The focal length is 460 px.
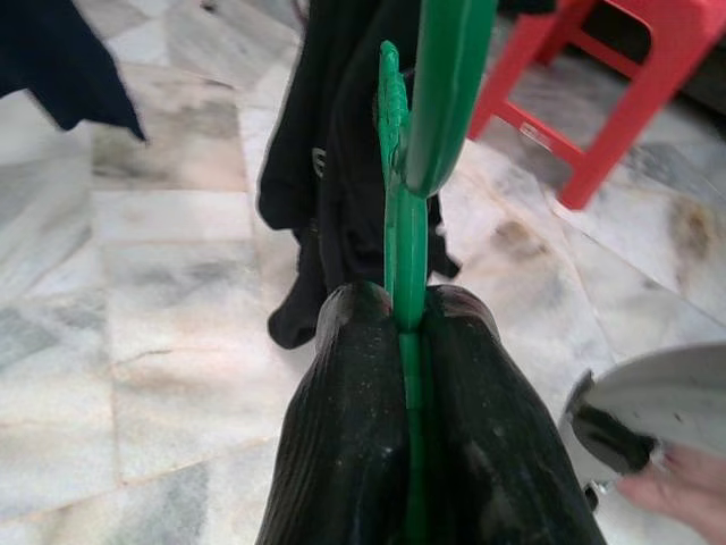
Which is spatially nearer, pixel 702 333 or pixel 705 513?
pixel 705 513

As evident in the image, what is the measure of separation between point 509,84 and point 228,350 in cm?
77.1

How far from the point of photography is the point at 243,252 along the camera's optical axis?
0.90 metres

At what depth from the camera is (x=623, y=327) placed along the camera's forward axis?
938 mm

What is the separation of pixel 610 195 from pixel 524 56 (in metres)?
0.40

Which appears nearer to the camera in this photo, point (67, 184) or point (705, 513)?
point (705, 513)

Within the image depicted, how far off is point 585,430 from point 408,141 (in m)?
0.51

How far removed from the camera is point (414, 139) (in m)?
0.06

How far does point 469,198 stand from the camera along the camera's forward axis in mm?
1023

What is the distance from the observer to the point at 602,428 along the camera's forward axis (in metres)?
0.46

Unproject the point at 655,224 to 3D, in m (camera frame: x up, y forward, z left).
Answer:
(0.111, 1.050, -0.660)

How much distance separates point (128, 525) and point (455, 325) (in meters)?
0.83

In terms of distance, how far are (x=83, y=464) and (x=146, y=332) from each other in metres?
0.23

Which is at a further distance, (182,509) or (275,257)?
(275,257)

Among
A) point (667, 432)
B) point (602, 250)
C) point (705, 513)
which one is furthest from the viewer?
point (602, 250)

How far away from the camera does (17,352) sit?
0.79 meters

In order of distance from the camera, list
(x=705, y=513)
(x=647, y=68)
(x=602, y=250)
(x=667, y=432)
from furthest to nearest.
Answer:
(x=602, y=250) > (x=647, y=68) > (x=705, y=513) > (x=667, y=432)

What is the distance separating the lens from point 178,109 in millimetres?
1015

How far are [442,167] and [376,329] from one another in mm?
27

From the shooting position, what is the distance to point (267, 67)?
108.8 cm

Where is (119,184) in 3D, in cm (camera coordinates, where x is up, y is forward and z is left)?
(18.0, 93.0, 51.0)

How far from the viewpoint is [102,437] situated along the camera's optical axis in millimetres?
745

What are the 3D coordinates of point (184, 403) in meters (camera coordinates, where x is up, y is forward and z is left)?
(-0.224, 0.778, 0.315)
